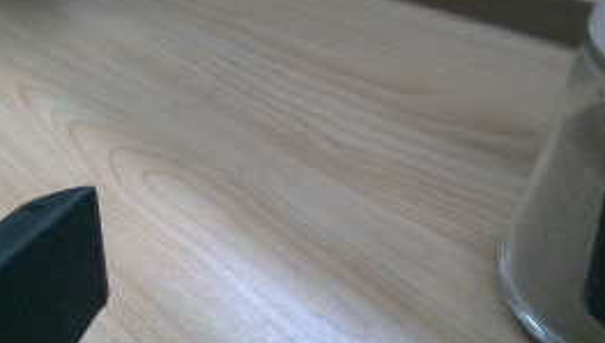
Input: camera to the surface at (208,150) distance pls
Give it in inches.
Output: Roughly 11.6 in.
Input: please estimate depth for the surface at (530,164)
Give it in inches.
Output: Close to 11.5 in.
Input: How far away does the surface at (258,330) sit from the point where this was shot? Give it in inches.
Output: Looks like 8.1 in.
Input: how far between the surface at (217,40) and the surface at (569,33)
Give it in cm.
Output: Looks like 30.4 cm.
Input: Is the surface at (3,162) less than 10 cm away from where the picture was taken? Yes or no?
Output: No.
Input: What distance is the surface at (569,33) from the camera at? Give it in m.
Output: Close to 0.435 m.
